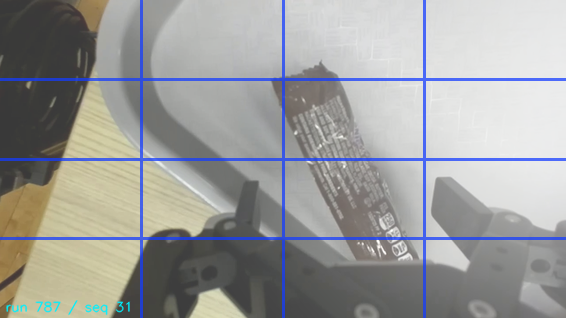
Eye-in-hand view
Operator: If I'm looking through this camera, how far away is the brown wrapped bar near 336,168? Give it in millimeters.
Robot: roughly 155 millimetres
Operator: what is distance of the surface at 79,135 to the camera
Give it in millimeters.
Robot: roughly 178 millimetres
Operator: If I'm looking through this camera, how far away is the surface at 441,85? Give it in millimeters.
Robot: roughly 173 millimetres
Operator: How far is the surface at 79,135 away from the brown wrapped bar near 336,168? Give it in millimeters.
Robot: roughly 141 millimetres
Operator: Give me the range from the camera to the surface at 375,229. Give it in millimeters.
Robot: roughly 163 millimetres
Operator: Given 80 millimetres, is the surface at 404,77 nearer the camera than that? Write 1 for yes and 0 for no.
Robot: 0
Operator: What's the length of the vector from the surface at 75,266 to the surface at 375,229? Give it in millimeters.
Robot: roughly 181 millimetres
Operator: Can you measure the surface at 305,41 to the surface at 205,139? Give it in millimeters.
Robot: roughly 75 millimetres
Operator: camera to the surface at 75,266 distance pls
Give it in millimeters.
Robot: roughly 199 millimetres
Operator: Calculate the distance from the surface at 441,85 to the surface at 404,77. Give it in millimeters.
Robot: roughly 20 millimetres
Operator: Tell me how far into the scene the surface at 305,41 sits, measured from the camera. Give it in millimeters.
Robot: roughly 166 millimetres
